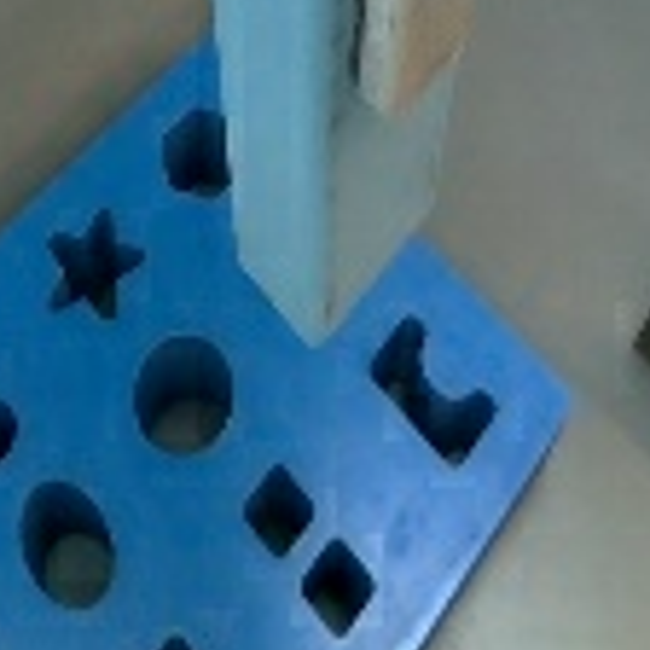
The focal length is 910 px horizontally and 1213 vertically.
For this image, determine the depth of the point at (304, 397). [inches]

Looks like 15.7 in.

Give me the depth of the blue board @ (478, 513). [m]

Looks like 0.385 m.

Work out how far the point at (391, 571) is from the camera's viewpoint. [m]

Looks like 0.374 m.

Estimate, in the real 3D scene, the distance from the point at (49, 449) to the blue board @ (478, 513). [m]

Around 0.179 m, point to point.

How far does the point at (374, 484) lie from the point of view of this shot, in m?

Maybe 0.387 m.

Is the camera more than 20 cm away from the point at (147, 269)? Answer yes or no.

Yes

